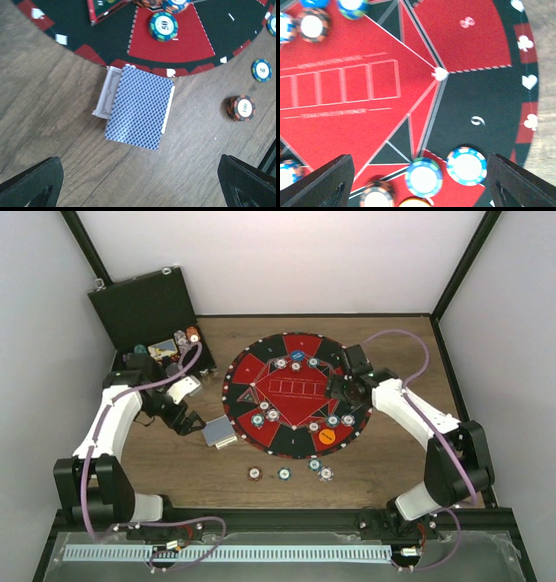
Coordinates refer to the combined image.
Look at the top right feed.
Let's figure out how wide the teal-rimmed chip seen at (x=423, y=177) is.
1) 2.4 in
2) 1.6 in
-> 2)
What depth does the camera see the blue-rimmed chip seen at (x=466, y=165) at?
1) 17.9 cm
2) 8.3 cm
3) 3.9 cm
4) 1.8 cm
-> 1)
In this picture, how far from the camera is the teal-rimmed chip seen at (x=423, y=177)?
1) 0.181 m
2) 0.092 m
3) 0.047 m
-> 1)
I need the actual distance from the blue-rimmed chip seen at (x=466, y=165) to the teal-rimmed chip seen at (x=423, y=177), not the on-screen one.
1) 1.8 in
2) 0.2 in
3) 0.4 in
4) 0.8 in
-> 1)
